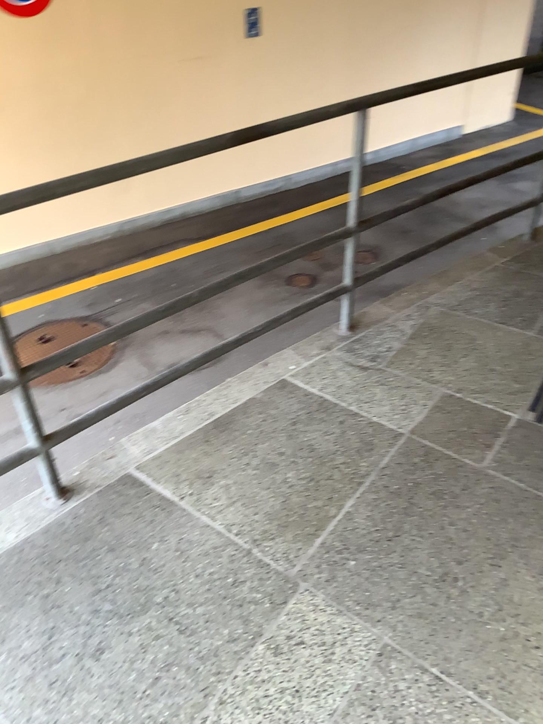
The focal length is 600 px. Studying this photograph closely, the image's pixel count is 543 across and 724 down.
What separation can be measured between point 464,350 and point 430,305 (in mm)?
376

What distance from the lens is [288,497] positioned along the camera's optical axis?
1842 millimetres

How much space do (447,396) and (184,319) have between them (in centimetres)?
253

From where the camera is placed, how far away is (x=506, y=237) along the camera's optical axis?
304cm

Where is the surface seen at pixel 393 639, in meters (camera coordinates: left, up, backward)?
(-0.30, -0.70, -1.47)

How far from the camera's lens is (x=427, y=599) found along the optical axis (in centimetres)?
155

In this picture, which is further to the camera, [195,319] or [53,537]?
[195,319]

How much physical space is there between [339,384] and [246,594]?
93 cm

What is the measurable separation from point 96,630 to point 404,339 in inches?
63.5

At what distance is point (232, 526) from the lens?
1759 mm

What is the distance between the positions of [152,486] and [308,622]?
65 centimetres

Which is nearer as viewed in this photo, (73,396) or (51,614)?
(51,614)

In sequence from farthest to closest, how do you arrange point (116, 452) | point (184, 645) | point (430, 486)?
1. point (116, 452)
2. point (430, 486)
3. point (184, 645)

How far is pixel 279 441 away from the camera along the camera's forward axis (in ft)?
6.70

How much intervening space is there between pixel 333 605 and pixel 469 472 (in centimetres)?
65

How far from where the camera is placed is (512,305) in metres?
2.69

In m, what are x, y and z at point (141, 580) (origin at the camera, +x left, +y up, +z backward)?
(0.35, -0.61, -1.62)

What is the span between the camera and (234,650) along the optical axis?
1454 millimetres

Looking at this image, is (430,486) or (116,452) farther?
(116,452)

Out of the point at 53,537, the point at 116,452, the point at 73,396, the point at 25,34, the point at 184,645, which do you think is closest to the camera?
the point at 184,645

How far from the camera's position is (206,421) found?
7.02 ft

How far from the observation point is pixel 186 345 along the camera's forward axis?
4000 millimetres

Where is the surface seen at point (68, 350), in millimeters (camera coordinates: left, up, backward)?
(546, 10, -1615)
